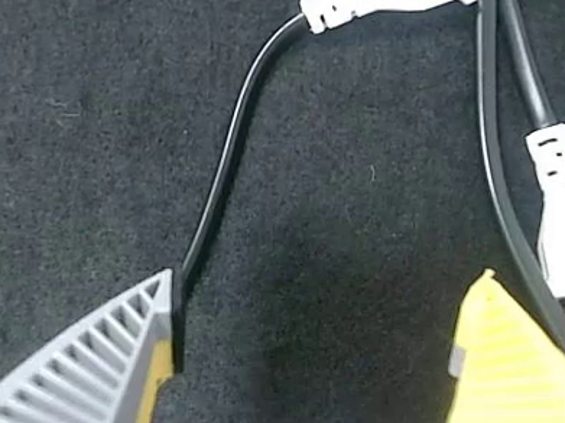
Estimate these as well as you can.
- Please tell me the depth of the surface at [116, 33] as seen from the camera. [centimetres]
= 16.3
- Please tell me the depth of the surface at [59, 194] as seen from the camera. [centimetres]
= 15.9
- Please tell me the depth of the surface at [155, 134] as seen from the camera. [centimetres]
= 16.1
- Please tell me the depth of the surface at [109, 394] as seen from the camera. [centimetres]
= 9.2
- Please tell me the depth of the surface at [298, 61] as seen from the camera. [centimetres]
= 16.3
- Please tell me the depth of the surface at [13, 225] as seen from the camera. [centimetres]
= 15.8
